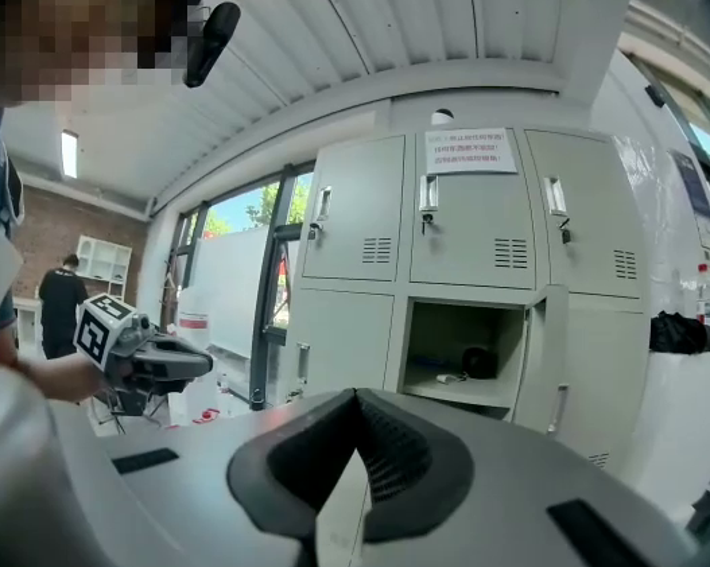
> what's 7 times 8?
It's 56
> Camera distance of the white paper notice at 466,150 (inches)?
16.6 inches
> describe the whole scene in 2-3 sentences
A gripper with black jaws is in the foreground, facing a block of pale grey lockers with a paper notice on the top row and one lower compartment open. On the left, someone close to the camera has a second gripper with black and white markers at their hand, and a person in black stands further back near a brick wall. Large windows let in daylight and the ceiling is white and ribbed.
> How far off is pixel 536,315 from whoever took this picture (inches)?
12.5 inches
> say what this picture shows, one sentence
A wide-angle view past a gripper's dark jaws toward a bank of light grey metal lockers, one of them open, in a bright room with people in it.
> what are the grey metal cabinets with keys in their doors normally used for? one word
Storage
